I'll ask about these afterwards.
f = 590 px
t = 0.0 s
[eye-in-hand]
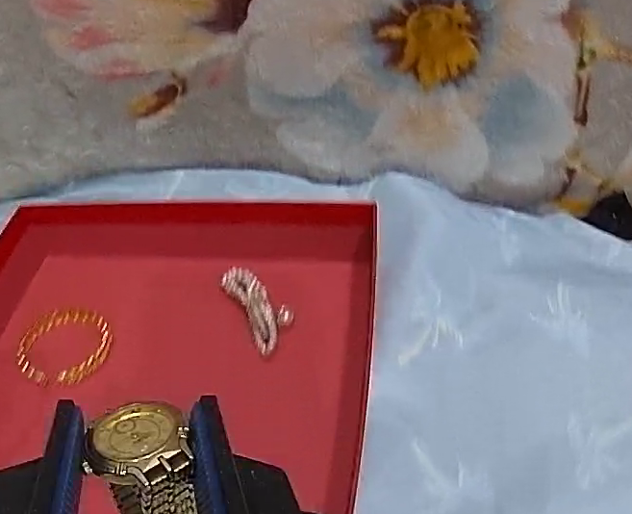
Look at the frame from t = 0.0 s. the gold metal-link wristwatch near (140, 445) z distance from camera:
11.0 centimeters
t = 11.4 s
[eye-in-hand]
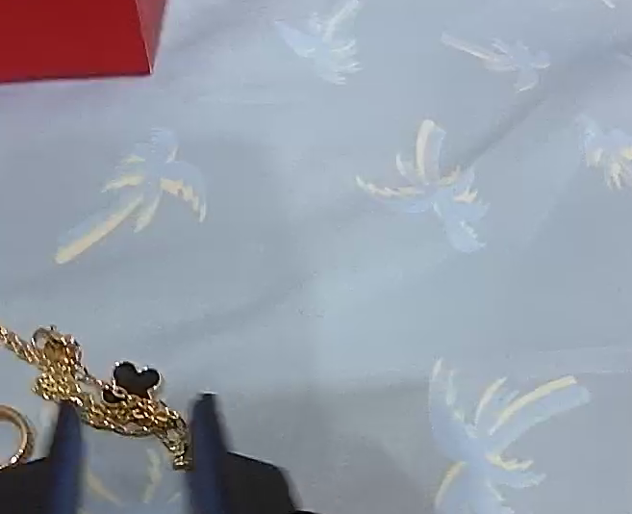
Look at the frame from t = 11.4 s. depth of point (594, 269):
16.8 centimeters
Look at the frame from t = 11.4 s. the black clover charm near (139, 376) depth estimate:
13.1 centimeters
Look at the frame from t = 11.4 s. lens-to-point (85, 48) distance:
19.4 centimeters
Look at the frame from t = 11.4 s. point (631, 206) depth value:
18.9 centimeters
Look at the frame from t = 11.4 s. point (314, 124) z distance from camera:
19.7 centimeters
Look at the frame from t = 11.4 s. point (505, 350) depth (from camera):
14.7 centimeters
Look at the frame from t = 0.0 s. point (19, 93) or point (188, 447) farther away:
point (19, 93)
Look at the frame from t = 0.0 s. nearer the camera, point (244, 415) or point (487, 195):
point (244, 415)
